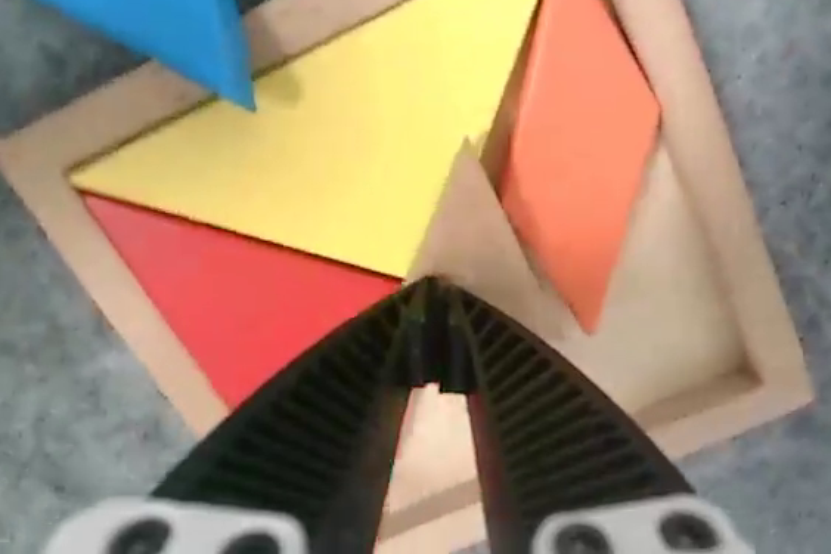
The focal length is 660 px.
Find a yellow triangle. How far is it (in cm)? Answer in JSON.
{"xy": [335, 170], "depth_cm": 12.0}
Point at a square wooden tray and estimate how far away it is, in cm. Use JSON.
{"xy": [710, 368], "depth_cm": 14.6}
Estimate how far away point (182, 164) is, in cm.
11.8
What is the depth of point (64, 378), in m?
0.141
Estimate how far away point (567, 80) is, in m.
0.119
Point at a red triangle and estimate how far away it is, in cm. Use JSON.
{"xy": [247, 302], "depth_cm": 12.8}
